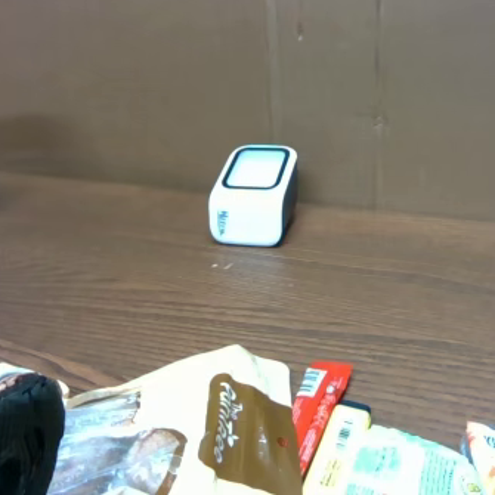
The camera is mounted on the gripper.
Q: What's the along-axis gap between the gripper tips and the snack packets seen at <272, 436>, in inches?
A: 5.3 in
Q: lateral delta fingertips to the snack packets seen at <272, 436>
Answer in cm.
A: left 1.4 cm
